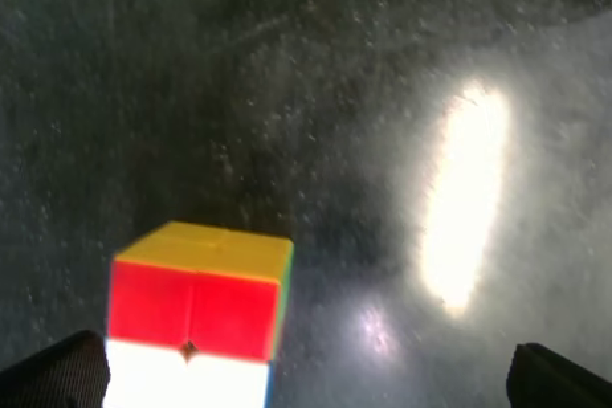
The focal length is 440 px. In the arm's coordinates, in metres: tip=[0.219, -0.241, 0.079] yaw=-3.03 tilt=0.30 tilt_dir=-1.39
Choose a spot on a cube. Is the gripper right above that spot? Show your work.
Cube: pixel (199, 326)
Where the gripper would land: (320, 247)
Gap right in the picture ≈ -0.035 m
Gap up in the picture ≈ -0.011 m
Picture right, in the arm's axes = (cos(yaw), sin(yaw)) = (cos(-3.03), sin(-3.03)) = (-0.994, -0.111)
Picture up, in the arm's axes = (-sin(yaw), cos(yaw)) = (0.111, -0.994)
Move = gap right × picture right + gap up × picture up = -0.035 × (-0.994, -0.111) + (-0.011) × (0.111, -0.994) = (0.034, 0.015) m
Goal = tip + move = (0.219, -0.241) + (0.034, 0.015) = (0.253, -0.226) m
Distance to move = √(0.034² + 0.015²) = 0.037 m
Lined up (within 0.02 m)? 0.037 ≥ 0.02, so no
